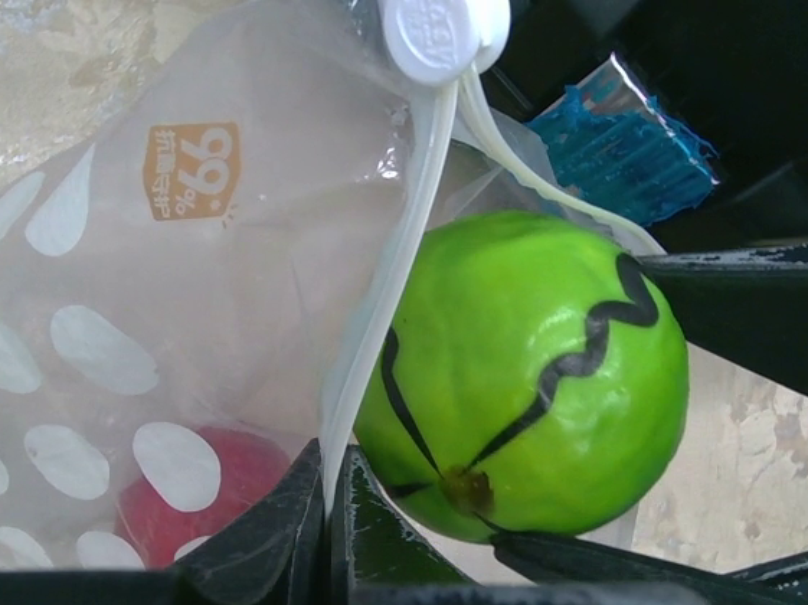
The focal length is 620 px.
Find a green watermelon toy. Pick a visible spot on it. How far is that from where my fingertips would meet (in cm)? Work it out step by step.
Where the fingertips would meet: at (337, 451), depth ≈ 14.8 cm
Green watermelon toy: at (523, 418), depth ≈ 11.7 cm
Ahead = object depth - fingertip depth = 11.7 - 14.8 = -3.1 cm
Right of the fingertips ≈ 3.6 cm
Down from the fingertips ≈ -1.1 cm
Straight-line distance = sqrt(ahead^2 + right^2 + down^2) = sqrt((-3.1)^2 + 3.6^2 + (-1.1)^2) = 4.9 cm
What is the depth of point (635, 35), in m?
0.23
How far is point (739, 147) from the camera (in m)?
0.23
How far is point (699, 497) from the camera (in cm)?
40.8
